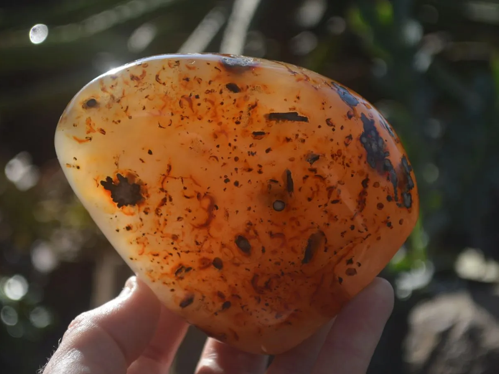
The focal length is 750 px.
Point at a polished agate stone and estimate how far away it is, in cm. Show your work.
Location: (241, 189)
Edge pixels: (63, 115), (392, 253)
Size in the image = √((392 − 63)² + (253 − 115)²) = 357 px
True size ≈ 11.8 cm
Depth = focal length × true size ÷ size in the image = 750 × 11.8 ÷ 357 = 24.8 cm
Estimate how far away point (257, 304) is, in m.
0.254
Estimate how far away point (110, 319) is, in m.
0.260
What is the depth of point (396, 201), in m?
0.251
